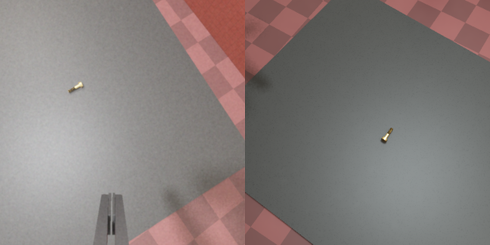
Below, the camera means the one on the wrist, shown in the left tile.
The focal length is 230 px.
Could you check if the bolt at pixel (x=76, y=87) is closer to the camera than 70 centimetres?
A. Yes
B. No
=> A
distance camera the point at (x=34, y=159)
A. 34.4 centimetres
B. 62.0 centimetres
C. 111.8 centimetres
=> A
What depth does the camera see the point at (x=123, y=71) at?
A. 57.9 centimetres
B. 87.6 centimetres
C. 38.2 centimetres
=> C
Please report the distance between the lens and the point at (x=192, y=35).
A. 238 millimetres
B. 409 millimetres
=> B
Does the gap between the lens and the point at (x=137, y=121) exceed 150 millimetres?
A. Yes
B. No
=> A
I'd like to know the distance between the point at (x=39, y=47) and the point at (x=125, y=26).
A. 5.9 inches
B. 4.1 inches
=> A
